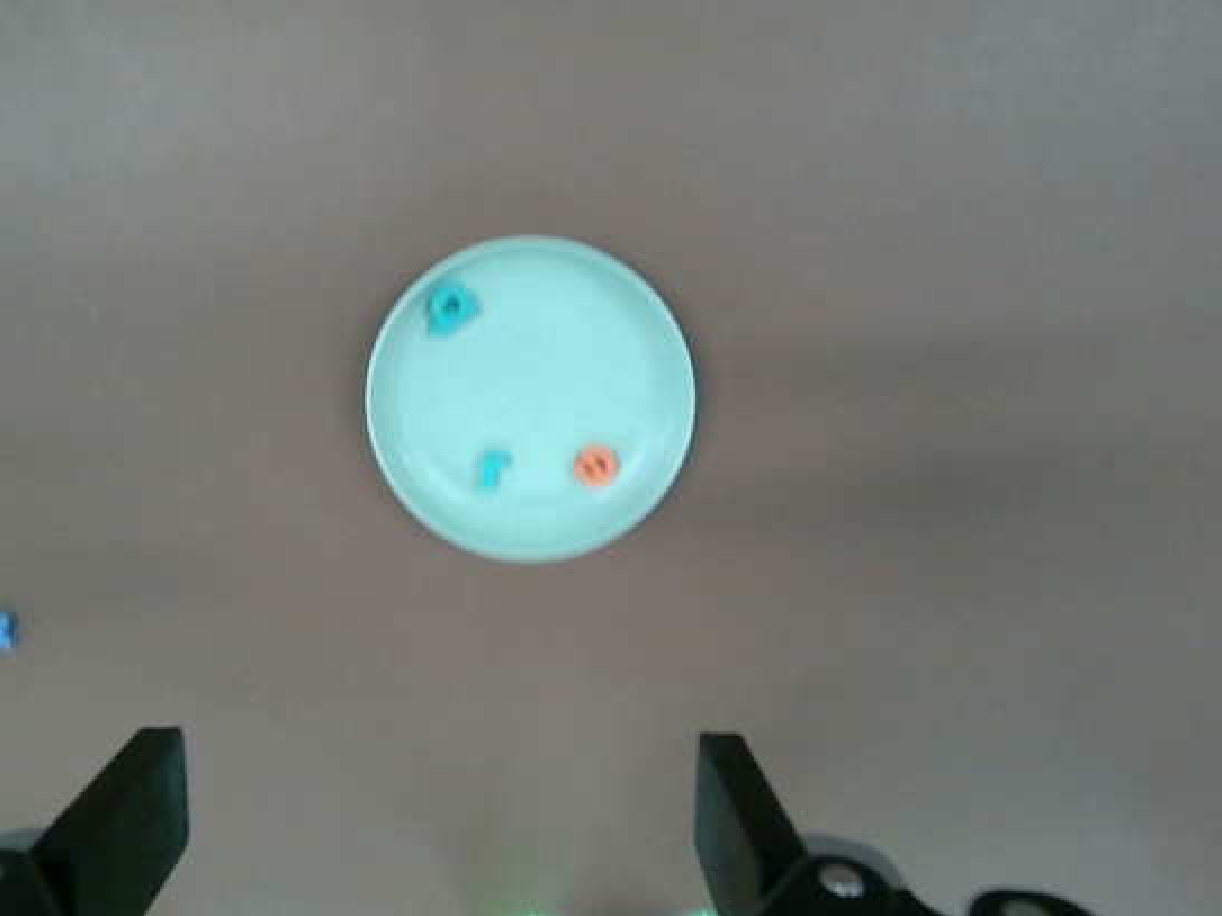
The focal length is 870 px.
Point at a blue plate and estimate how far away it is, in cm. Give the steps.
Position in the image: (529, 376)
Endpoints: (367, 399), (694, 399)
Size in pixels = 694 - 367 = 327 px
True size ≈ 19.8 cm
Distance = focal length · true size / size in pixels = 870 · 19.8 / 327 = 52.7 cm
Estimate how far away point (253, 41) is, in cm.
49.7
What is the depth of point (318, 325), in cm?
54.1
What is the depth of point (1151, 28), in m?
0.484
